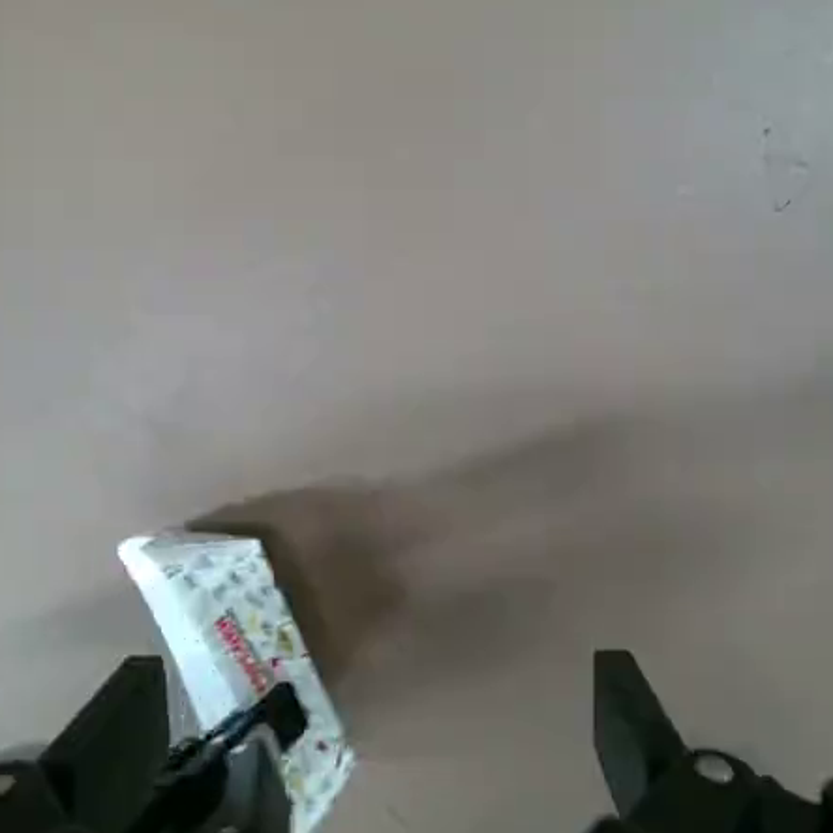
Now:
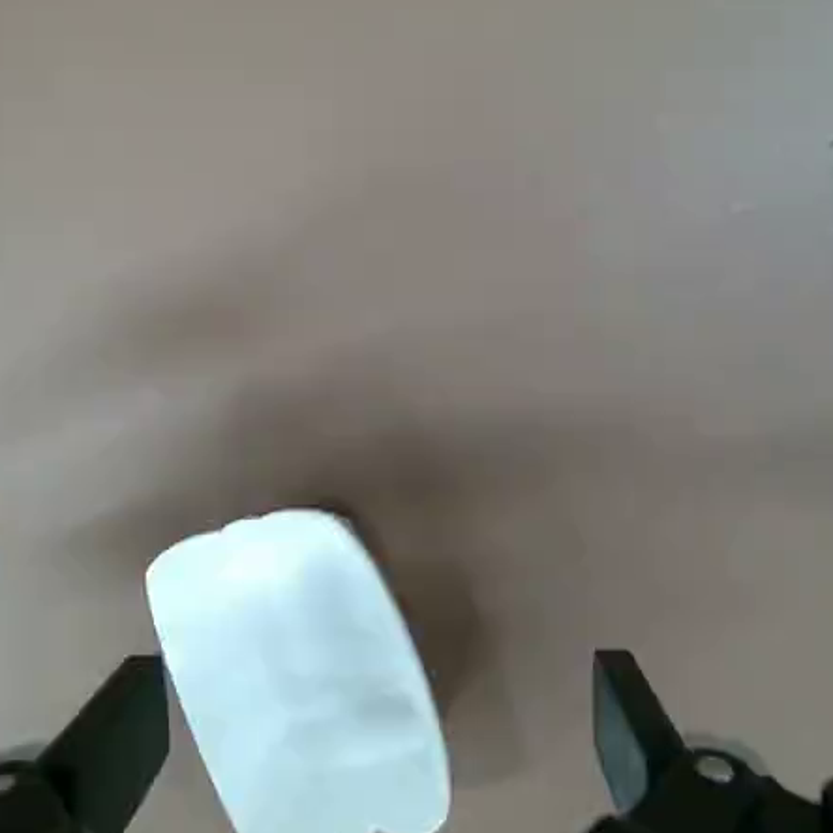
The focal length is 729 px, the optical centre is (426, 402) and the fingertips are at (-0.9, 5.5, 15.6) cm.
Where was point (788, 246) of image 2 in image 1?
[729, 227]
